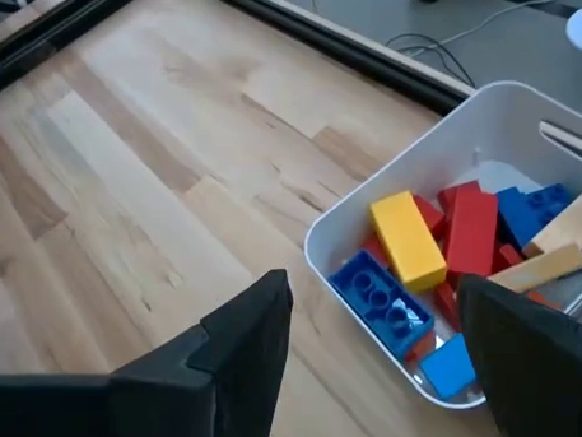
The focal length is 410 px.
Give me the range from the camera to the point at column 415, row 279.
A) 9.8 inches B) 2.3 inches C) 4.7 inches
A) 9.8 inches
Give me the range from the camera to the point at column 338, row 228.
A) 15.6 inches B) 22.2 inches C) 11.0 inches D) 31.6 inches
C) 11.0 inches
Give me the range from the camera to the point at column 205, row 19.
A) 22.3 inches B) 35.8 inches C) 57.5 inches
A) 22.3 inches
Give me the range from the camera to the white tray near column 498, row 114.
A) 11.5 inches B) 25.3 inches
A) 11.5 inches
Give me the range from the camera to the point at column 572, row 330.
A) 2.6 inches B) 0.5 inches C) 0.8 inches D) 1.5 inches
A) 2.6 inches
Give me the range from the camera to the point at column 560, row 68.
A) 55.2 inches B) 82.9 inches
A) 55.2 inches
